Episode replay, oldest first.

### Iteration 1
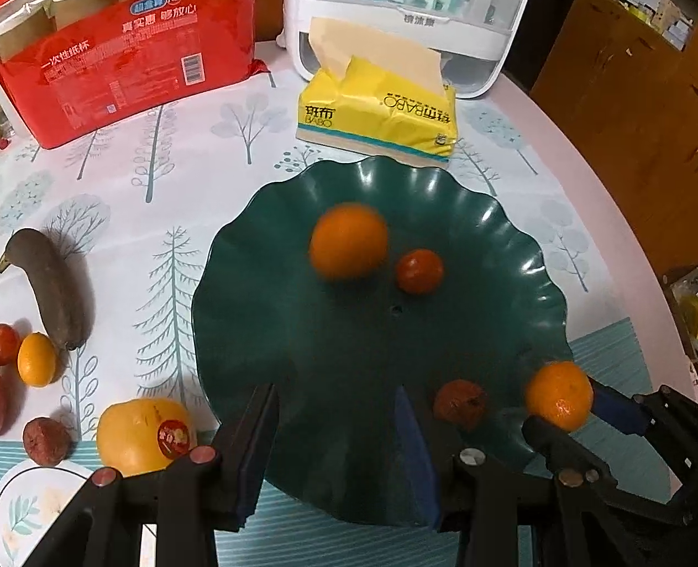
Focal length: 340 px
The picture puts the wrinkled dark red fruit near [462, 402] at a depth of 163 mm.
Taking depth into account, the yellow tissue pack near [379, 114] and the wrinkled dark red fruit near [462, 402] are 215 mm apart.
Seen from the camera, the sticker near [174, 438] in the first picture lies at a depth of 129 mm.

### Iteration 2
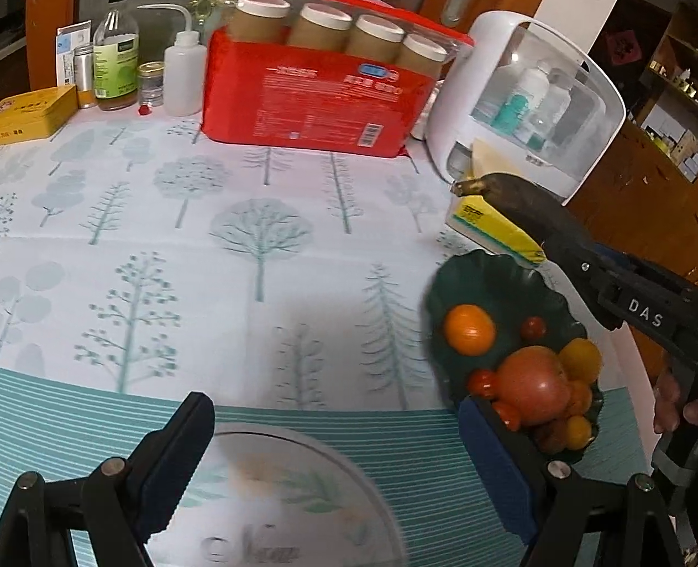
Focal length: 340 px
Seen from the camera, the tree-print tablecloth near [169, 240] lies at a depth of 271 mm.
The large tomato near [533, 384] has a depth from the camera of 230 mm.
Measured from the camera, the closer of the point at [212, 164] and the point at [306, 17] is the point at [306, 17].
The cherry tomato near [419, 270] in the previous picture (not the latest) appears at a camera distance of 201 mm.
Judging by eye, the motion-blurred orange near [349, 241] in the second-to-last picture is 183 mm from the camera.
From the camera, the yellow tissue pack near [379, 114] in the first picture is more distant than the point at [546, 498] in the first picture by 185 mm.
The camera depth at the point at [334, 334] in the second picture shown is 265 mm.
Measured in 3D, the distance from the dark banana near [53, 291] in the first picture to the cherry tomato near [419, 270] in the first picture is 240 mm.
